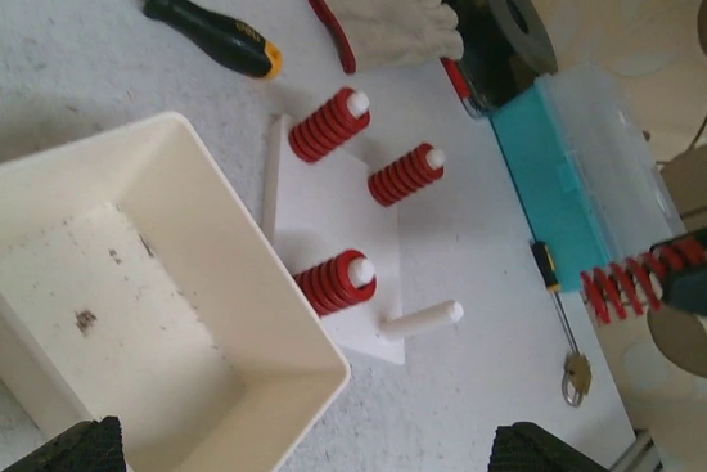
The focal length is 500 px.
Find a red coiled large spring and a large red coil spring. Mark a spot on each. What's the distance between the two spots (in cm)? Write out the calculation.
Red coiled large spring: at (418, 169), depth: about 36.7 cm
Large red coil spring: at (332, 126), depth: about 33.3 cm
Offset across the image: about 6.8 cm
Depth offset = 36.7 - 33.3 = 3.4 cm
Distance = sqrt(offset across the image^2 + depth offset^2) = sqrt(6.8^2 + 3.4^2) = 7.6 cm
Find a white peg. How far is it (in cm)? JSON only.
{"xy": [449, 313], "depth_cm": 30.6}
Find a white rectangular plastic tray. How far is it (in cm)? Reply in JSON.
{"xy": [103, 265], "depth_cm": 24.8}
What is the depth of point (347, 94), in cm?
32.7
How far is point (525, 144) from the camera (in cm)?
62.3
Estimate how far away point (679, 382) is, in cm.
63.5
